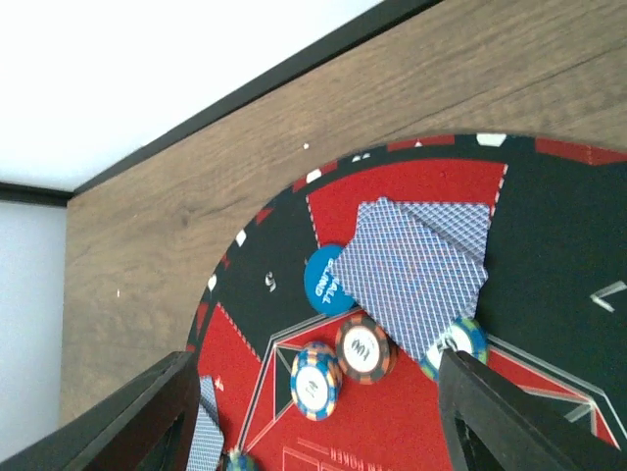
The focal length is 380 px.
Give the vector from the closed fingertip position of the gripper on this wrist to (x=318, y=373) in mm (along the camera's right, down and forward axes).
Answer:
(3, 58, 162)

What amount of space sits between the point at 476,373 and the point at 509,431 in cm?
1.6

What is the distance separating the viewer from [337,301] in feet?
0.86

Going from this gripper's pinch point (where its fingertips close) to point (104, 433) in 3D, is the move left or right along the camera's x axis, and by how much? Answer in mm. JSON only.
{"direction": "left", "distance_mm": 33}

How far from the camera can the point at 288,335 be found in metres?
0.30

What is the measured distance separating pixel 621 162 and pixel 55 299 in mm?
802

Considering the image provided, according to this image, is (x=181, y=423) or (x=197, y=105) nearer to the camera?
(x=181, y=423)

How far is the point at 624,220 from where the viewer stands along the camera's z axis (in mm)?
168

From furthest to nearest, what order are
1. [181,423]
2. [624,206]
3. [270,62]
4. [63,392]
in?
[63,392]
[270,62]
[624,206]
[181,423]

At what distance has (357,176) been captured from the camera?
0.27 m

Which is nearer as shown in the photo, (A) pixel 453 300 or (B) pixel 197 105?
(A) pixel 453 300

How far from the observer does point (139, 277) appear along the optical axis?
18.47 inches

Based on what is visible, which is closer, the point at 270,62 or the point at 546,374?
the point at 546,374

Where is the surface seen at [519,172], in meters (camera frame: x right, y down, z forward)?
(0.108, -0.033, 0.197)

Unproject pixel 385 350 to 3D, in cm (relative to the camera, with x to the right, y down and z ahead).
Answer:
(4.4, 6.8, 22.7)

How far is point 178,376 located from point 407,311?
0.17 m

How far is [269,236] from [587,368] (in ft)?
0.74

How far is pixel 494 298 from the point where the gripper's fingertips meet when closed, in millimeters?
142

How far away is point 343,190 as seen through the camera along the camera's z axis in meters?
0.27

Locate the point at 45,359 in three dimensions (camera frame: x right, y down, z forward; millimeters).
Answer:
(-463, 216, 658)

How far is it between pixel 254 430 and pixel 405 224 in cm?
21.2

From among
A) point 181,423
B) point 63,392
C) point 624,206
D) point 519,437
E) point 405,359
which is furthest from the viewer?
point 63,392

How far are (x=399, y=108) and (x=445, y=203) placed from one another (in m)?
0.07

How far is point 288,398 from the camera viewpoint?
0.29m

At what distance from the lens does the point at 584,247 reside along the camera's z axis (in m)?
0.18

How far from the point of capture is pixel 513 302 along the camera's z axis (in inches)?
7.65

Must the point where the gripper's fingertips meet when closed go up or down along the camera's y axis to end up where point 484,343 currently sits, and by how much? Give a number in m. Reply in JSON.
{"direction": "down", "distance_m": 0.022}
